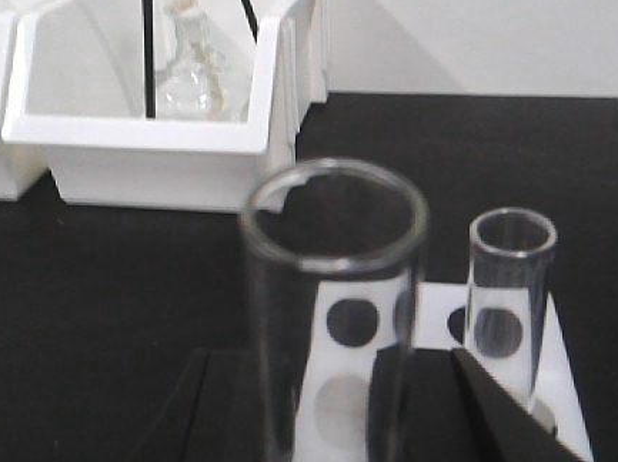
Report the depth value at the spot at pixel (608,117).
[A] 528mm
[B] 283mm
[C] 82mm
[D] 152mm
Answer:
A
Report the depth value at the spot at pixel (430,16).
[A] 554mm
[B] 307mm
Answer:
A
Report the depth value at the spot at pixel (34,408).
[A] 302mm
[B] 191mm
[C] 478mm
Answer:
A
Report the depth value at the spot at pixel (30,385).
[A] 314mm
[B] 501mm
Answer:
A
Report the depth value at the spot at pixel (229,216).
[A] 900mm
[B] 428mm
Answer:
B
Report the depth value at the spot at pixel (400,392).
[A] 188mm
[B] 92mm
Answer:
B
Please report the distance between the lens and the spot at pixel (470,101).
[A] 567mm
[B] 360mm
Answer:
A
